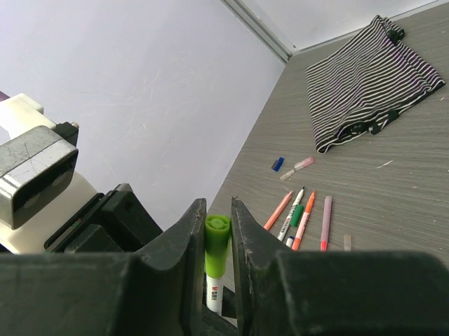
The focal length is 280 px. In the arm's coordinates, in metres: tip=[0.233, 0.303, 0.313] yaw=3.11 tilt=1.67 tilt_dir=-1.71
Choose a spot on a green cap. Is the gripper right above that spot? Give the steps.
Green cap: at (217, 232)
Where the gripper would land: (435, 334)
Offset right in the image ≈ 0.007 m (as if seen from straight overhead; perspective puts the point's pixel left of the landing spot)
Offset up in the image ≈ -0.024 m (as if seen from straight overhead; perspective puts the point's pixel above the landing spot)
Image right, in the arm's axes = (cos(yaw), sin(yaw)) = (cos(3.11), sin(3.11)) = (-1.000, 0.032)
Image up, in the arm's axes = (-sin(yaw), cos(yaw)) = (-0.032, -1.000)
Move = offset right × image right + offset up × image up = 0.007 × (-1.000, 0.032) + (-0.024) × (-0.032, -1.000) = (-0.006, 0.024) m
New position = tip + move = (0.233, 0.303) + (-0.006, 0.024) = (0.227, 0.327) m
Length of the move = √((-0.006)² + 0.024²) = 0.025 m
Lined up (within 0.02 m)? 0.025 ≥ 0.02, so no
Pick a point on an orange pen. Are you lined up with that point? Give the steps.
Orange pen: at (302, 227)
Where the gripper would land: (435, 334)
Offset right in the image ≈ -0.111 m
Offset up in the image ≈ 0.191 m
Image right, in the arm's axes = (cos(yaw), sin(yaw)) = (cos(3.11), sin(3.11)) = (-1.000, 0.032)
Image up, in the arm's axes = (-sin(yaw), cos(yaw)) = (-0.032, -1.000)
Move = offset right × image right + offset up × image up = -0.111 × (-1.000, 0.032) + 0.191 × (-0.032, -1.000) = (0.105, -0.195) m
New position = tip + move = (0.233, 0.303) + (0.105, -0.195) = (0.338, 0.108) m
Length of the move = √(0.105² + (-0.195)²) = 0.221 m
Lined up (within 0.02 m)? 0.221 ≥ 0.02, so no
